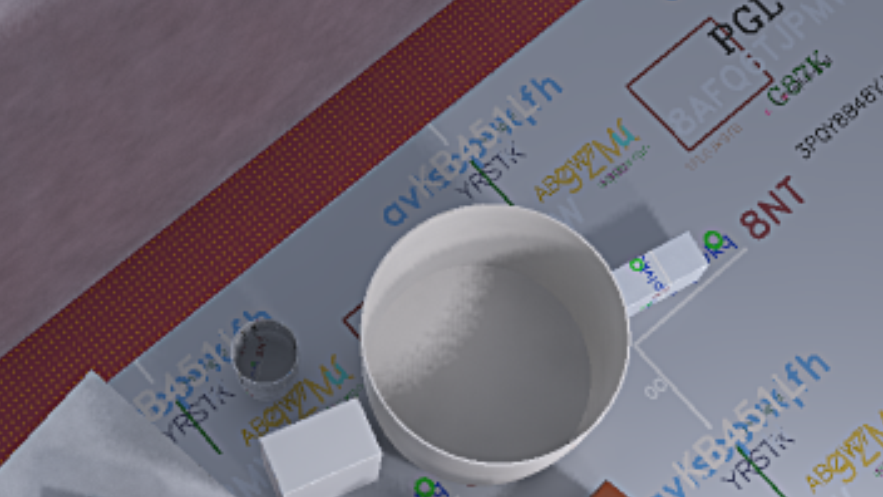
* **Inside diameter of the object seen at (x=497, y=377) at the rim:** 15 centimetres
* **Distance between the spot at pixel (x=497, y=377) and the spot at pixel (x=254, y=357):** 15 centimetres
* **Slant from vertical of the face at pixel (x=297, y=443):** 90 degrees
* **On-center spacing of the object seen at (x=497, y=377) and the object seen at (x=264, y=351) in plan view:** 13 centimetres
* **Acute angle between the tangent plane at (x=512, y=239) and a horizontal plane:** 87 degrees
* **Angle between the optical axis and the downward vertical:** 18 degrees
